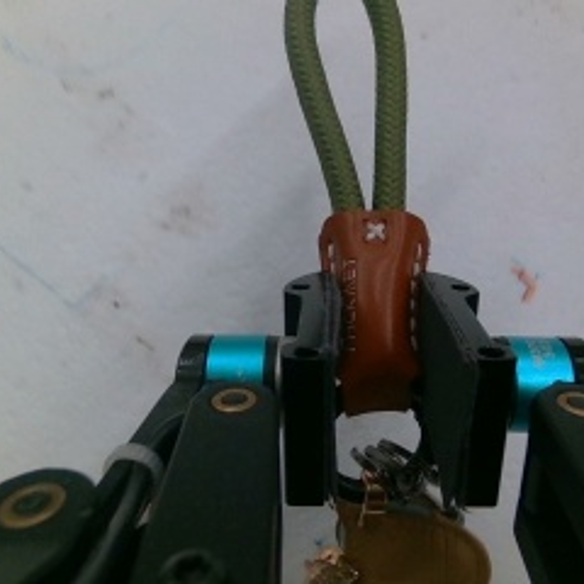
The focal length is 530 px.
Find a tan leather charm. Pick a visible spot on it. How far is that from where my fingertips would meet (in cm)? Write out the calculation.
Where the fingertips would meet: pixel (371, 327), depth ≈ 11.4 cm
Tan leather charm: pixel (373, 242), depth ≈ 11.8 cm
Ahead = object depth − fingertip depth = 11.8 − 11.4 = 0.4 cm
Right of the fingertips ≈ 0.1 cm
Down from the fingertips ≈ -1.9 cm
Distance = √(ahead² + right² + down²) = √(0.4² + 0.1² + (-1.9)²) = 1.9 cm
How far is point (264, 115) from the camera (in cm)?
17.5
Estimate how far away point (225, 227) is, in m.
0.164
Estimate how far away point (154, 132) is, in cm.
17.5
